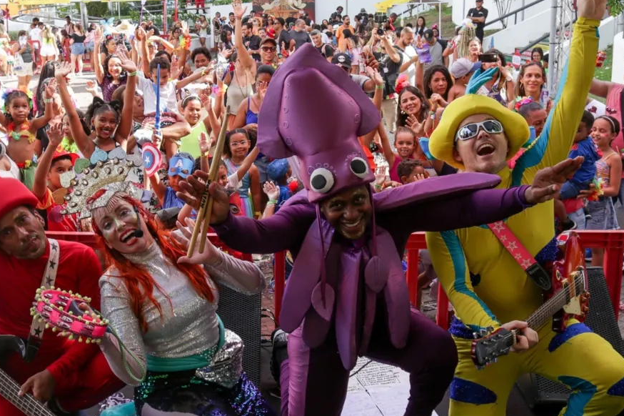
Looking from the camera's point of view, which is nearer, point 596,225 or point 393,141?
point 596,225

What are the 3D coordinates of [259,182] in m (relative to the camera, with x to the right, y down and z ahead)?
(-0.42, -0.20, 5.86)

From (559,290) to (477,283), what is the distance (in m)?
0.35

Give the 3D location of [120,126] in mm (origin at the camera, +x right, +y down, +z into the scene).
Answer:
(-1466, -620, 5581)

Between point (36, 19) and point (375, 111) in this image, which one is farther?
point (36, 19)

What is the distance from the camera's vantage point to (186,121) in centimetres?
650

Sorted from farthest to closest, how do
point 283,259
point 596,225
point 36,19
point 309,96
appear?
point 36,19
point 596,225
point 283,259
point 309,96

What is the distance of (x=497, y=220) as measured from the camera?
9.98 feet

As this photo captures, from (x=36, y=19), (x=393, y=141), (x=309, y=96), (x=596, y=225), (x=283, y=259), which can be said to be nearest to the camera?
(x=309, y=96)

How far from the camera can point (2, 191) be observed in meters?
3.21

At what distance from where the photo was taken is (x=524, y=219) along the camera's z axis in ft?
10.9

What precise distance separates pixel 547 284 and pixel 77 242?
2.28m

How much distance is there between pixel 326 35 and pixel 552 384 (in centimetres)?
1556

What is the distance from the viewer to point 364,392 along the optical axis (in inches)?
161

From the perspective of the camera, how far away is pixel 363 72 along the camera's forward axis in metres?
13.1

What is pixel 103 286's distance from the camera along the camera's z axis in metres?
3.02

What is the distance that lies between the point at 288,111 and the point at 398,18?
3002 centimetres

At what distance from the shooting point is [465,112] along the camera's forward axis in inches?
131

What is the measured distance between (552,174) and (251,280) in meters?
1.33

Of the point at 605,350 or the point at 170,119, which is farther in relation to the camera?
the point at 170,119

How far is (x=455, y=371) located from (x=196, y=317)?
1215 millimetres

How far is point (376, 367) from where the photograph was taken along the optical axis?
435 centimetres

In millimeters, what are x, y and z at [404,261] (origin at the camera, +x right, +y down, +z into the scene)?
(635, 366, 5092)
